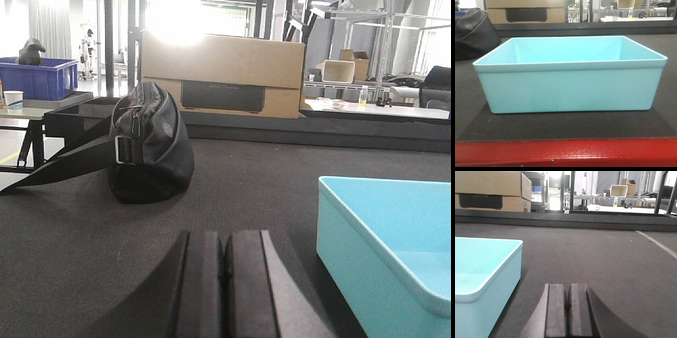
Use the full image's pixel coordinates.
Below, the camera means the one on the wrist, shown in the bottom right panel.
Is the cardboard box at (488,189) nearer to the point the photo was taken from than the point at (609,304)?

no

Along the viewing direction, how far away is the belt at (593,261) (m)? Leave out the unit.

0.563

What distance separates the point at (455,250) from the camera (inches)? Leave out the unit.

16.8

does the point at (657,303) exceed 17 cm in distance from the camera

yes

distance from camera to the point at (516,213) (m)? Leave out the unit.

0.959

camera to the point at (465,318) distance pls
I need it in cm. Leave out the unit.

23.1

